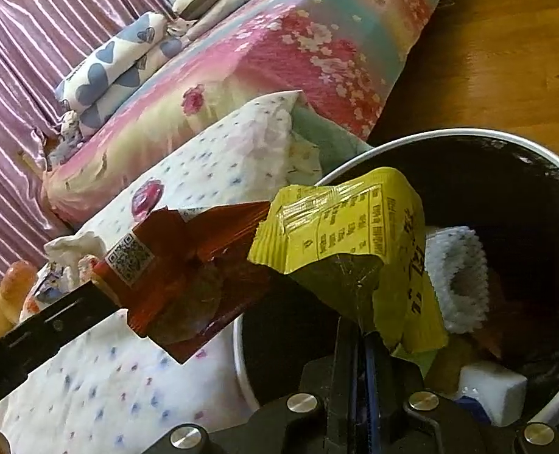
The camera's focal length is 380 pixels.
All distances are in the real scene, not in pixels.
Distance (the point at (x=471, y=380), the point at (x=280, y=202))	0.209 m
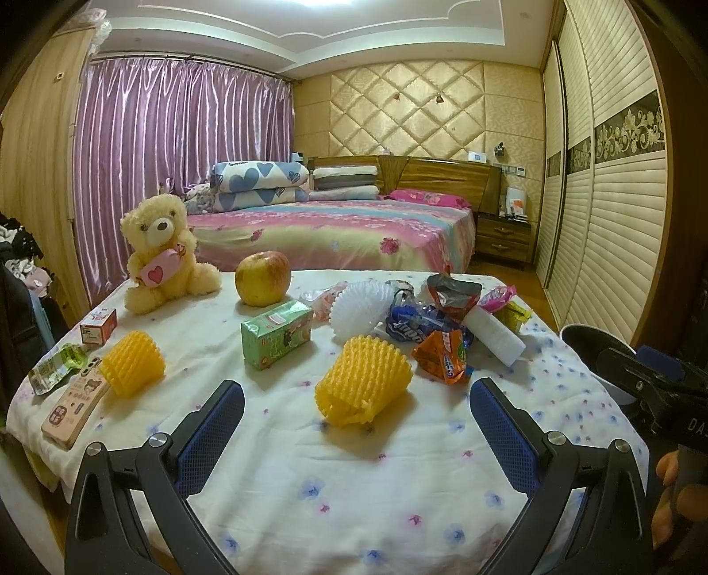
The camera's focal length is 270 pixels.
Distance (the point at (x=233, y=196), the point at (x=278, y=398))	1.779 m
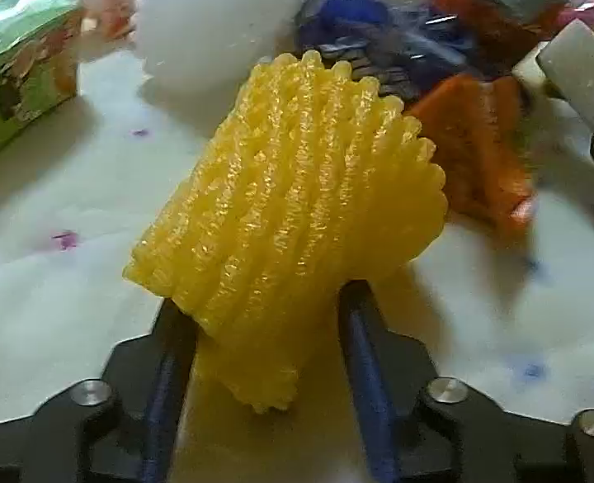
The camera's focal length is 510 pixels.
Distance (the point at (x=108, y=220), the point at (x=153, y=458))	0.115 m
